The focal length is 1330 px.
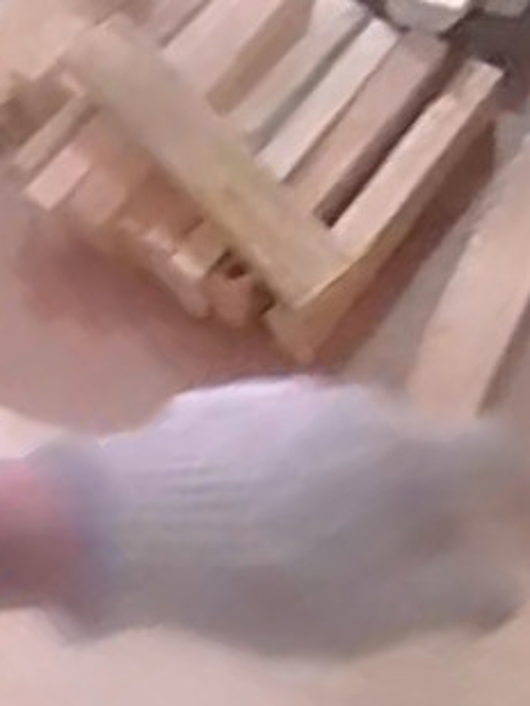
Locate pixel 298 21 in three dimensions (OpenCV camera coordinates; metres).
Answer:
(0.016, -0.152, 0.634)

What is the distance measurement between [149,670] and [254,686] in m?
0.043

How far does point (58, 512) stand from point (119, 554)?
19 millimetres

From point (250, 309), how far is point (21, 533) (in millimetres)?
257

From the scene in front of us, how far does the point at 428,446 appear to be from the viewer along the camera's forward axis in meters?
0.378

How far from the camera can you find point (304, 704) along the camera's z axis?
51.1 cm

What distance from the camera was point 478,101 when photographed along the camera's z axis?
618 millimetres

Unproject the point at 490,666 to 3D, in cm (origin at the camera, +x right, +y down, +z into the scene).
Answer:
(8.7, 12.2, 50.6)

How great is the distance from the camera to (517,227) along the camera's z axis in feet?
1.939

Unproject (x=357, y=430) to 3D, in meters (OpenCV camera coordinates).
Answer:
(0.027, 0.022, 0.381)

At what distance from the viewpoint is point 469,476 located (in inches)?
15.10

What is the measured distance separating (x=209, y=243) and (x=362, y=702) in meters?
0.209

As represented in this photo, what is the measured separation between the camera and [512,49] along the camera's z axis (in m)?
0.660

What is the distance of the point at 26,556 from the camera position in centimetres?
33.8

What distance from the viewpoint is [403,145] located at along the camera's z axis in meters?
0.602

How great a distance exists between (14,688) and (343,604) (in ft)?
0.717

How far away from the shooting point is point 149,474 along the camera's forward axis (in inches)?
13.93
